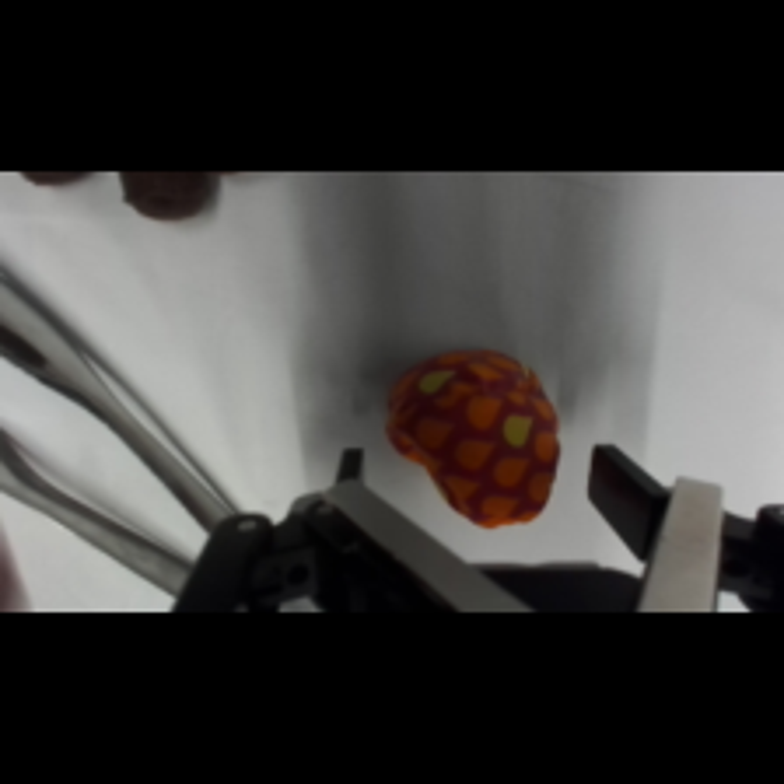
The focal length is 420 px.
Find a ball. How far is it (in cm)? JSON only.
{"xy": [477, 439], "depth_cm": 13.5}
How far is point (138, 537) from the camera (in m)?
0.194
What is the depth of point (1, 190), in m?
0.155
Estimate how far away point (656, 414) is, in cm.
18.4
